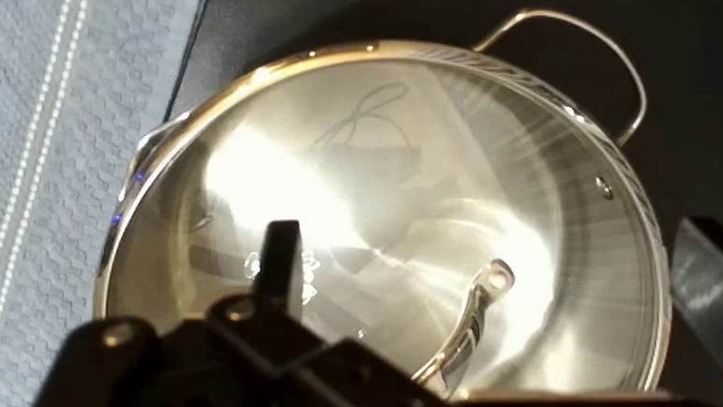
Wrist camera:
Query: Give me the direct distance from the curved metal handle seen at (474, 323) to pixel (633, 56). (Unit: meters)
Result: Straight line: 0.214 m.
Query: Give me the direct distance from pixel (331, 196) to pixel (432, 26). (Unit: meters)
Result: Straight line: 0.115 m.
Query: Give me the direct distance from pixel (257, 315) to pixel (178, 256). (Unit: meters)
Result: Straight line: 0.309 m.
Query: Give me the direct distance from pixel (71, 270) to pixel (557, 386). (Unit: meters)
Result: Straight line: 0.307 m.
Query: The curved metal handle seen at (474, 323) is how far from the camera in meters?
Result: 0.271 m from the camera.
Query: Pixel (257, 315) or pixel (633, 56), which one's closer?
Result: Pixel (257, 315).
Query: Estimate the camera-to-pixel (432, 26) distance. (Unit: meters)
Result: Approximately 0.386 m.
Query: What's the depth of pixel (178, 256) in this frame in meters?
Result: About 0.411 m from the camera.
